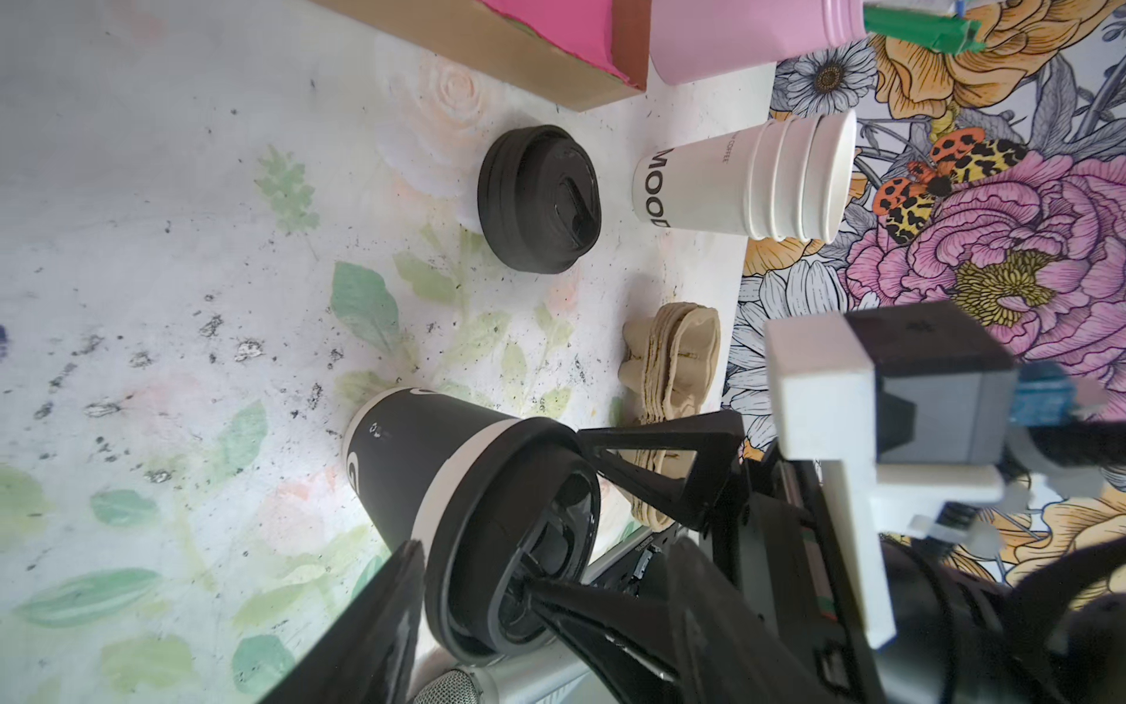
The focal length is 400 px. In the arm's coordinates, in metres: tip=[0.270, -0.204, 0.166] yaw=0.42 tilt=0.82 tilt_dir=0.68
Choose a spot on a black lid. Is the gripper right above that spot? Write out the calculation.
Black lid: pixel (463, 535)
Spot straight below the gripper: (325, 384)
Error right in the image ≈ 0.003 m
Error up in the image ≈ -0.020 m
Image right, in the arm's axes = (cos(yaw), sin(yaw)) = (cos(0.42), sin(0.42)) = (0.913, 0.408)
Image up, in the arm's axes = (-sin(yaw), cos(yaw)) = (-0.408, 0.913)
Move = error right · image right + error up · image up = 0.003 · (0.913, 0.408) + (-0.020) · (-0.408, 0.913) = (0.011, -0.017) m
Goal = tip + move = (0.270, -0.204) + (0.011, -0.017) = (0.281, -0.221) m
Length of the move = √(0.011² + (-0.017)²) = 0.02025 m
Lined up (within 0.02 m)? 0.02025 ≥ 0.02, so no
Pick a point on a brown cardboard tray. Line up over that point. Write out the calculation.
Brown cardboard tray: pixel (487, 54)
Spot straight below the gripper: (325, 384)
Error right in the image ≈ 0.099 m
Error up in the image ≈ 0.157 m
Image right, in the arm's axes = (cos(yaw), sin(yaw)) = (cos(0.42), sin(0.42)) = (0.913, 0.408)
Image up, in the arm's axes = (-sin(yaw), cos(yaw)) = (-0.408, 0.913)
Move = error right · image right + error up · image up = 0.099 · (0.913, 0.408) + 0.157 · (-0.408, 0.913) = (0.026, 0.184) m
Goal = tip + move = (0.270, -0.204) + (0.026, 0.184) = (0.296, -0.020) m
Length of the move = √(0.026² + 0.184²) = 0.186 m
Lined up before the move (within 0.02 m)? 0.186 ≥ 0.02, so no
